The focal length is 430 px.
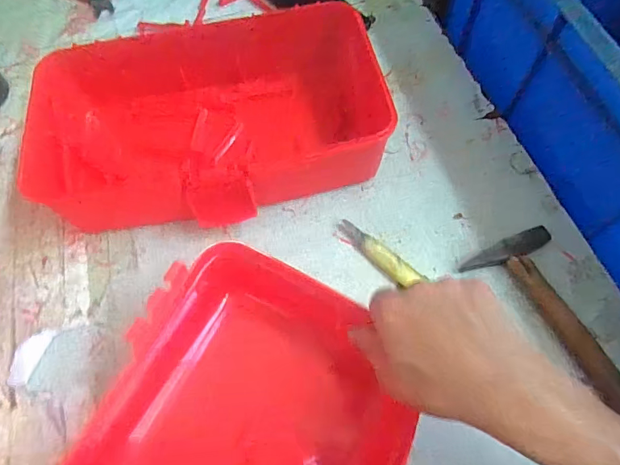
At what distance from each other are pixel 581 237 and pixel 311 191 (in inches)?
10.76

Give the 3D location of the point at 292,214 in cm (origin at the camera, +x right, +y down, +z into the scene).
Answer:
(-1.9, -1.9, 45.8)

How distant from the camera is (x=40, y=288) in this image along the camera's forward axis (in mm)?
428

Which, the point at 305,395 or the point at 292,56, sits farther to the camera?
the point at 292,56

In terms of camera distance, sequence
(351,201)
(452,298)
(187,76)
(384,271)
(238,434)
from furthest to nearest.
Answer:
(187,76) > (351,201) > (384,271) > (238,434) > (452,298)

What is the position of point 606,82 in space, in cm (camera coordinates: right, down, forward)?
(25.5, -13.0, 37.1)

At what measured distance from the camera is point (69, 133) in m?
0.440

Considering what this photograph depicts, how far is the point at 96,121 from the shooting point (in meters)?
0.462

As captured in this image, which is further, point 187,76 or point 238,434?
point 187,76

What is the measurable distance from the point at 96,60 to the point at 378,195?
1.146 feet

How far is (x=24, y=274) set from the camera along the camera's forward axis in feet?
1.425

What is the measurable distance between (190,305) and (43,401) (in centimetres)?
15.7

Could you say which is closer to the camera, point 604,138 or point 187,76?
point 604,138

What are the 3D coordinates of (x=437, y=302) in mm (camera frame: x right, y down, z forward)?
(78, 43, 264)

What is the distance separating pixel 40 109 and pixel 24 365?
0.246 metres

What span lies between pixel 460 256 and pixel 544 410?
0.722ft

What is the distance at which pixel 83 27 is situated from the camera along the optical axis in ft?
1.966

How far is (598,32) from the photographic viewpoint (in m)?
0.374

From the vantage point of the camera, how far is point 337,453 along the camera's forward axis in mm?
340

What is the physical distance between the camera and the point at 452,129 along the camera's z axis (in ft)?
1.619

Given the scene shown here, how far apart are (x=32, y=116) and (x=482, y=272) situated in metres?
0.468

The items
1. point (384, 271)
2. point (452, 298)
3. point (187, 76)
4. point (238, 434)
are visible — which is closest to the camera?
point (452, 298)

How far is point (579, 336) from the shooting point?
1.224 feet
